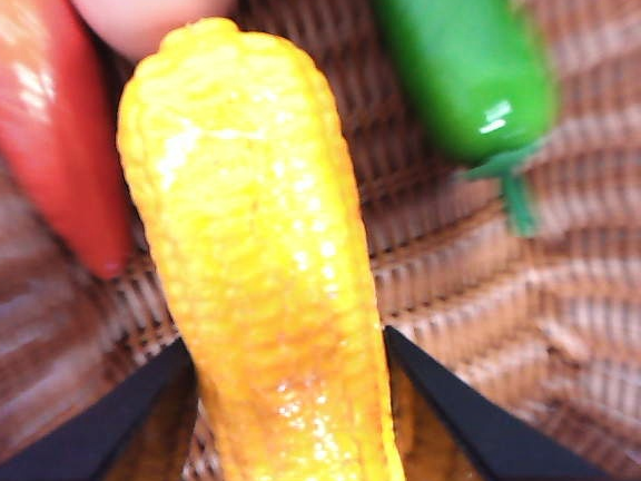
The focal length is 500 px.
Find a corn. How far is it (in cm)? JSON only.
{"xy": [262, 276], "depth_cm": 8.9}
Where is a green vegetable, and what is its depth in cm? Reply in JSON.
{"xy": [462, 52], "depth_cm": 12.2}
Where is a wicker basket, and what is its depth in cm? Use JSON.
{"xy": [553, 318], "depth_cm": 16.2}
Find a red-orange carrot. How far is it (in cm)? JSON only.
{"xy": [29, 119], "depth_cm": 12.6}
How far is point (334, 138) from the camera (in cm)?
9.4
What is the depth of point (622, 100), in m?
0.12
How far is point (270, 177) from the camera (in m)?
0.09
